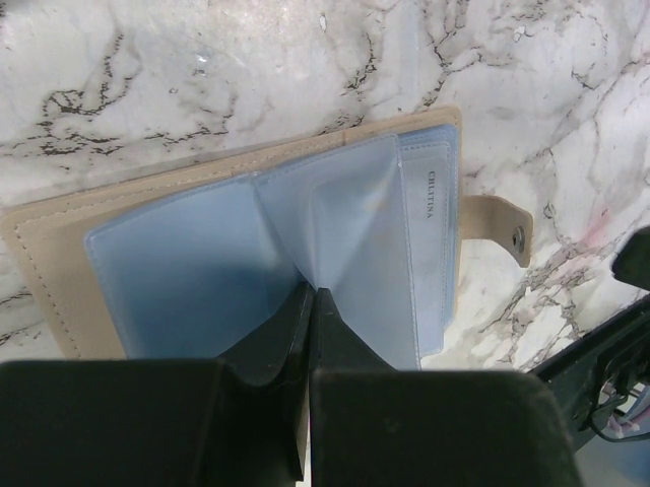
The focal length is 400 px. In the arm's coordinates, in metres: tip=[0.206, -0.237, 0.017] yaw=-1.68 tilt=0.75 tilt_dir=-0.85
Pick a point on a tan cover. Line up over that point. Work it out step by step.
Tan cover: at (44, 232)
Going straight down, the gripper lands at: (303, 292)
Error right in the picture ≈ -0.076 m
Error up in the picture ≈ 0.038 m
Picture right, in the arm's axes = (cos(yaw), sin(yaw)) = (cos(-1.68), sin(-1.68)) = (-0.109, -0.994)
Picture up, in the arm's axes = (-sin(yaw), cos(yaw)) = (0.994, -0.109)
Move = error right × picture right + error up × picture up = -0.076 × (-0.109, -0.994) + 0.038 × (0.994, -0.109) = (0.046, 0.071) m
New position = tip + move = (0.206, -0.237) + (0.046, 0.071) = (0.252, -0.166) m
Distance to move = √(0.046² + 0.071²) = 0.085 m
Lined up before moving (within 0.02 m)? 0.085 ≥ 0.02, so no
